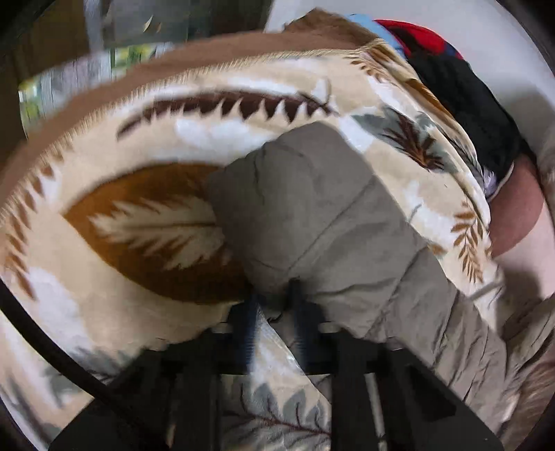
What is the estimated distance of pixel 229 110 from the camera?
0.168 metres

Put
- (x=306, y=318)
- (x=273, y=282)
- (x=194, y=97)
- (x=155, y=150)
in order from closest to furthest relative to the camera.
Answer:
(x=306, y=318), (x=273, y=282), (x=155, y=150), (x=194, y=97)

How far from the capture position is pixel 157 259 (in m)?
0.114

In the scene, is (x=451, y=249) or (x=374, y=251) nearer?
(x=374, y=251)

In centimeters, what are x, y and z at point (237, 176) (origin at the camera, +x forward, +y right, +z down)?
(12.7, -2.4, -3.4)

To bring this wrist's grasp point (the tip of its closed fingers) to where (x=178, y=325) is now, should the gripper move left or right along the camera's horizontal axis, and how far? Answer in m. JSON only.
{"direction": "left", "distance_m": 0.056}

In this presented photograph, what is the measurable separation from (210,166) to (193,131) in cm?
4.0

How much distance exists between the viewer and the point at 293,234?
120 millimetres

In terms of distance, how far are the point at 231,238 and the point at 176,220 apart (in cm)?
3.8

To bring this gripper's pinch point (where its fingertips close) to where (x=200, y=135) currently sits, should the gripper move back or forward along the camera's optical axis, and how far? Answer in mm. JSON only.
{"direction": "forward", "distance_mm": 22}

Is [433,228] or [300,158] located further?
[433,228]

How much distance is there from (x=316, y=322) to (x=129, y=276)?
10.9cm

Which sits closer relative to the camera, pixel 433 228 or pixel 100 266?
pixel 100 266

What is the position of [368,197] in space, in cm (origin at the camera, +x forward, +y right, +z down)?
(14.8, 6.9, -2.6)

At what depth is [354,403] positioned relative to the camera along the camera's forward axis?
1.63 inches

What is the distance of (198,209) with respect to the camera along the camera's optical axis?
5.22 inches

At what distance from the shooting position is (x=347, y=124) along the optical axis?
20.0 cm

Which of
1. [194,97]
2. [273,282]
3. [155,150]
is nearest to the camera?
[273,282]

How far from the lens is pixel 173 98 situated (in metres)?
0.159

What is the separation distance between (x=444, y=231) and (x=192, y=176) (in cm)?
27.7

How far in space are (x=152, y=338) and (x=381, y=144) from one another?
265 mm

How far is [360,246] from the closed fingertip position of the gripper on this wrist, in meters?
0.062

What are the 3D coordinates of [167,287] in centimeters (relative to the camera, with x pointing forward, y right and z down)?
(11.1, -6.4, 3.3)

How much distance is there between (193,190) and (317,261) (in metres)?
0.093

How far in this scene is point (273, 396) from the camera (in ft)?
0.344

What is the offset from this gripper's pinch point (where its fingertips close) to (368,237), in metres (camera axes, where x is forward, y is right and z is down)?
(0.008, 0.065, -0.031)

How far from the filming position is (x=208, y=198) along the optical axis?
135 mm
